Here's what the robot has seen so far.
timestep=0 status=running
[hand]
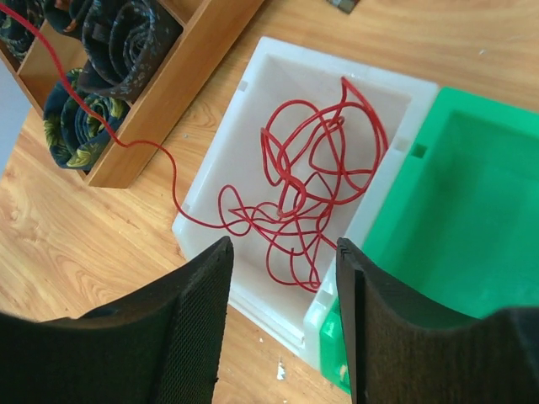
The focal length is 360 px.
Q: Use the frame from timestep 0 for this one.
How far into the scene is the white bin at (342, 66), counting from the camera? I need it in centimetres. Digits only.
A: 20.3
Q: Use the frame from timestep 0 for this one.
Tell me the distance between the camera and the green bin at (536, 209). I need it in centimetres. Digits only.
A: 20.7
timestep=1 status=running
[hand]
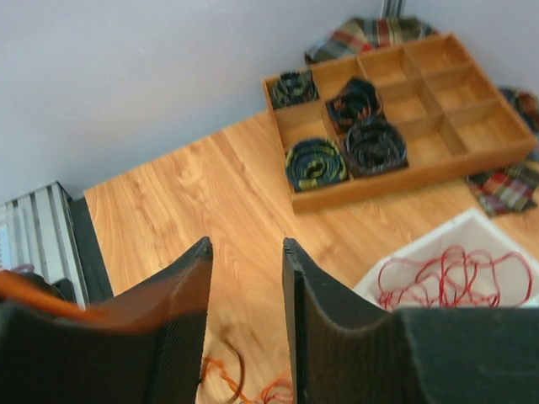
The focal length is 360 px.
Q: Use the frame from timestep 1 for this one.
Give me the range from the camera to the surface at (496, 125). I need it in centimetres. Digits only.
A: 56.6
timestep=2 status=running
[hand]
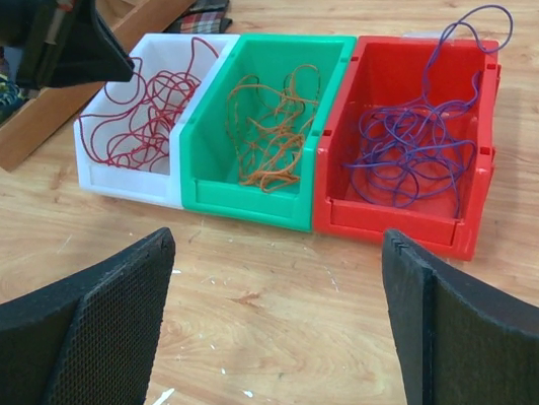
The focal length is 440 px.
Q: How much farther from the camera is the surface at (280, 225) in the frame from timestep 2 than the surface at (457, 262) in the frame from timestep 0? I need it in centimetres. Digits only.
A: 13.0
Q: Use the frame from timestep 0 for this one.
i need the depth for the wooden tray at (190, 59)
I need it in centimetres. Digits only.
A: 31.9
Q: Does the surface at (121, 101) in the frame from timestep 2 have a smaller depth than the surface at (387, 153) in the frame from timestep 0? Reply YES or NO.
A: NO
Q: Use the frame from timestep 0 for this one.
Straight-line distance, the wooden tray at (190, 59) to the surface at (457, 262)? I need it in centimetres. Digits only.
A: 26.7
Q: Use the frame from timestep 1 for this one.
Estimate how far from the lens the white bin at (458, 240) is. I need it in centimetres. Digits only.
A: 43.5
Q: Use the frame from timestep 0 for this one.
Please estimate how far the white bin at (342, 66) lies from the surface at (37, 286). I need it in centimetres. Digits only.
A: 43.6
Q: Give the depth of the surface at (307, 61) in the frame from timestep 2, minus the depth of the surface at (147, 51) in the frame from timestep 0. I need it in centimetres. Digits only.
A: 13.1
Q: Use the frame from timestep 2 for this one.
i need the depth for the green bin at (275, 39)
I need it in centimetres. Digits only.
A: 41.7
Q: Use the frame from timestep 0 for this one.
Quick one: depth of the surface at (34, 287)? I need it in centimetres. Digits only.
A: 45.1
